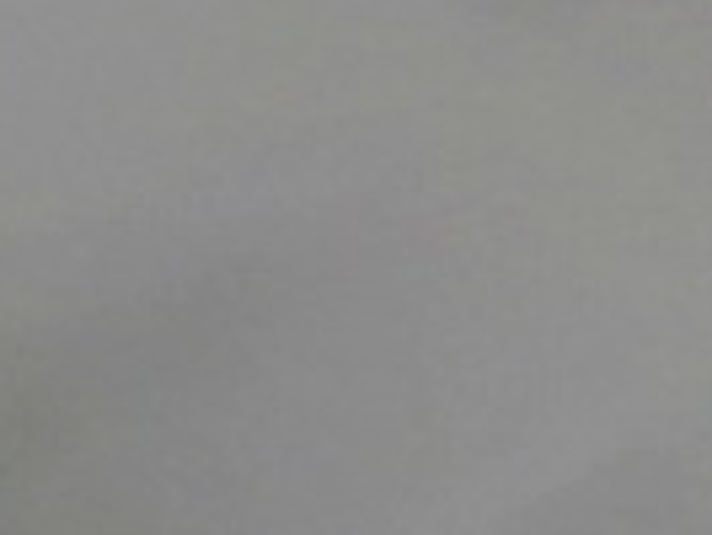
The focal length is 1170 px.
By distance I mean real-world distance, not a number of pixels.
how far away is the spot at (559, 468) from the spot at (687, 377)

About 25 mm.

Please report the distance between the lens and the spot at (479, 494).

About 149 mm.

Using depth, how far is the spot at (270, 275) from the spot at (447, 516)?

About 46 mm.

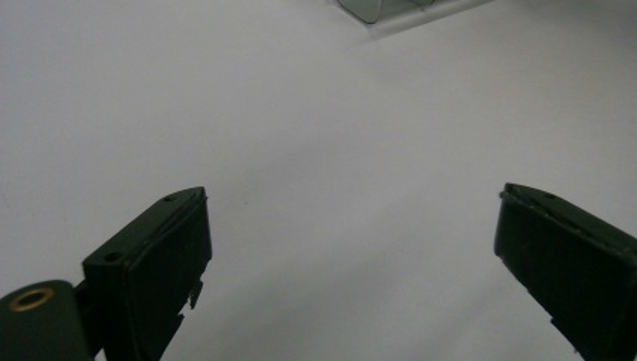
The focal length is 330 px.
how far away is the spot at (442, 157) from the spot at (47, 242)

About 191 mm.

Please report the distance between the lens and the spot at (47, 242).

About 138 mm.

Using depth, how far is the spot at (601, 69) from the spot at (271, 74)?

About 238 mm.

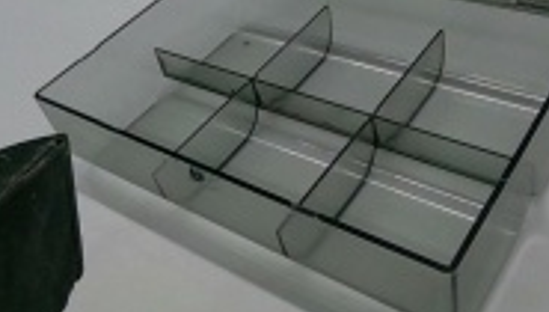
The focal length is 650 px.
how far away is the spot at (381, 132) from the spot at (123, 164)

About 102 mm.

Please report the distance between the lens and the spot at (126, 254).

About 252 mm.

Using depth, how far is the spot at (440, 277) from the spot at (354, 206)?

About 76 mm.

